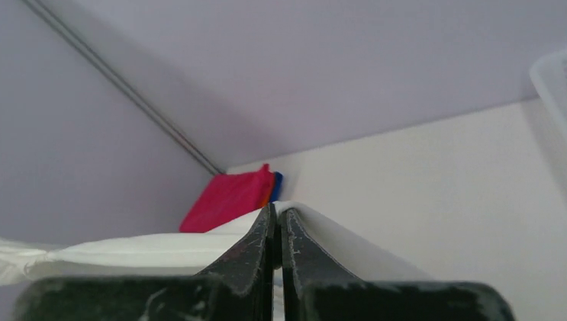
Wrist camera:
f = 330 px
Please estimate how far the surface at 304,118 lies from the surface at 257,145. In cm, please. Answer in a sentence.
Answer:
They're about 21 cm apart.
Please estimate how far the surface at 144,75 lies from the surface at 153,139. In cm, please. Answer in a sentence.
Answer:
They're about 20 cm apart.
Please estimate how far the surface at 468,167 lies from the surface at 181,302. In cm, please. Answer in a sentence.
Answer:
They're about 70 cm apart.
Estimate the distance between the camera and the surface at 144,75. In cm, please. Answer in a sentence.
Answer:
The depth is 93 cm.
